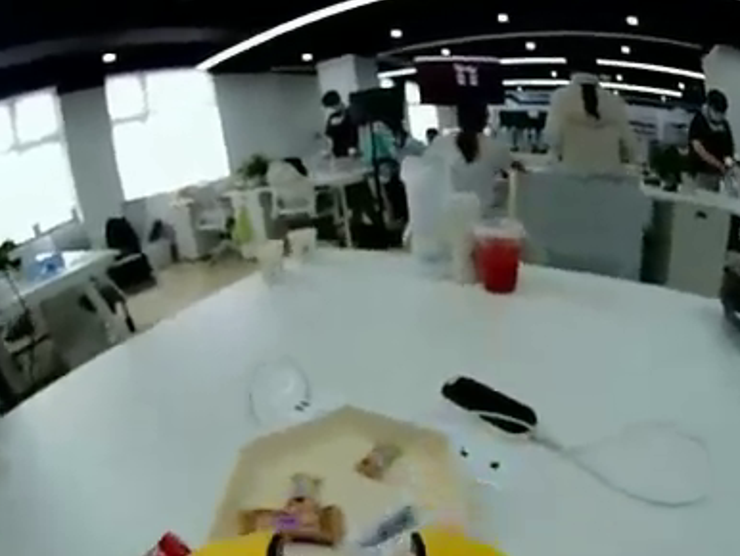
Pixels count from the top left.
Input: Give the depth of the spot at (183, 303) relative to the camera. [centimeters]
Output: 324.7cm
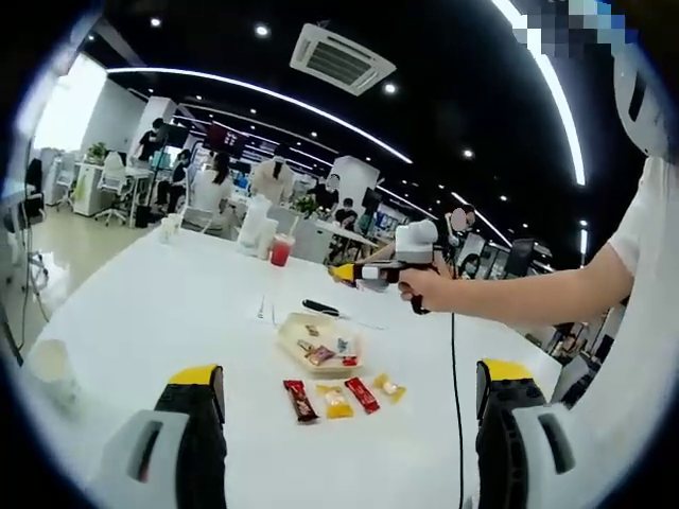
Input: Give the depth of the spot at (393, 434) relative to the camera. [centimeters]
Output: 30.6cm
